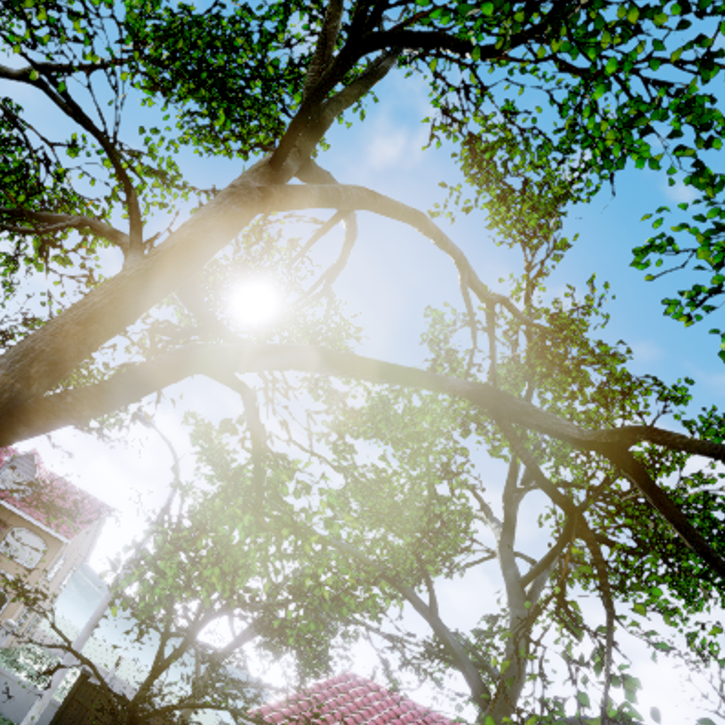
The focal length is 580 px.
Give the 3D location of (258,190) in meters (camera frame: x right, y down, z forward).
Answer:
(-1.04, -1.67, 5.63)

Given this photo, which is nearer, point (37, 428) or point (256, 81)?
point (37, 428)

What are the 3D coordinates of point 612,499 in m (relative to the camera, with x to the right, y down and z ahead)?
(4.52, 2.54, 11.48)

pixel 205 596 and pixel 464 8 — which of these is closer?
pixel 464 8

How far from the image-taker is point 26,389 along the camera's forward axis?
397cm

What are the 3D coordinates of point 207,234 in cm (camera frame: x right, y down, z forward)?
(-139, -113, 504)

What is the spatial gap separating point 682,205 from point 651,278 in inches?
53.3

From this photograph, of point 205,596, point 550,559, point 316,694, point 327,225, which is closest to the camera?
point 205,596

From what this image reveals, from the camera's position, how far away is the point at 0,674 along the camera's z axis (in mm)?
18598

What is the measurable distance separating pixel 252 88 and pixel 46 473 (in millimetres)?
30967

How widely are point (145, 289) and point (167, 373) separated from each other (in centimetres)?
72

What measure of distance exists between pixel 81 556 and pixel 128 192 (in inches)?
1469

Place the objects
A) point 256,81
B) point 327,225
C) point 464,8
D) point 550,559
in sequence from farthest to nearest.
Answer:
point 550,559 > point 256,81 > point 327,225 > point 464,8

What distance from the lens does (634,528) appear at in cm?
1203

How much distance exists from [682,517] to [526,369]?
7846mm

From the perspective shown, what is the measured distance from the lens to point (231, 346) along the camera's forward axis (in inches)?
184

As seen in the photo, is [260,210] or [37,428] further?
[260,210]

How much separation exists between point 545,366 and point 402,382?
7351 millimetres

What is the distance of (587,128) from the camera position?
613 cm

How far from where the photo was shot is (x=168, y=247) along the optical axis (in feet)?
15.7

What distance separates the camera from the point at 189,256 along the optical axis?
484cm

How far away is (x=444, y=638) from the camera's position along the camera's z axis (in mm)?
11734

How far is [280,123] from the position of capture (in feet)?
34.4
